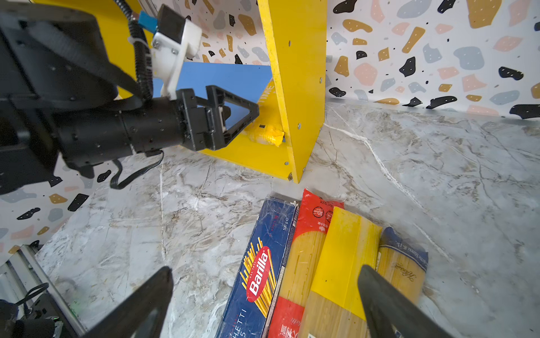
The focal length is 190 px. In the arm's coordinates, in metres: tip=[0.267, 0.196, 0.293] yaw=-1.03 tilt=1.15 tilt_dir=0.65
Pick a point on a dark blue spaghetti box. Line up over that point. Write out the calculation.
Dark blue spaghetti box: pixel (256, 286)
Where the gripper would land: (304, 307)
Gap right in the picture ≈ -0.077 m
Gap up in the picture ≈ 0.030 m
Picture right, in the arm's axes = (cos(yaw), sin(yaw)) = (cos(-1.03), sin(-1.03)) = (0.515, -0.857)
Picture up, in the arm's axes = (-sin(yaw), cos(yaw)) = (0.857, 0.515)
Move = gap right · picture right + gap up · picture up = -0.077 · (0.515, -0.857) + 0.030 · (0.857, 0.515) = (-0.014, 0.081) m
Target = tip + move = (0.267, 0.196) + (-0.014, 0.081) = (0.253, 0.277) m
Length of the move = √((-0.014)² + 0.081²) = 0.082 m
Lined up already (within 0.02 m)? 0.082 ≥ 0.02, so no
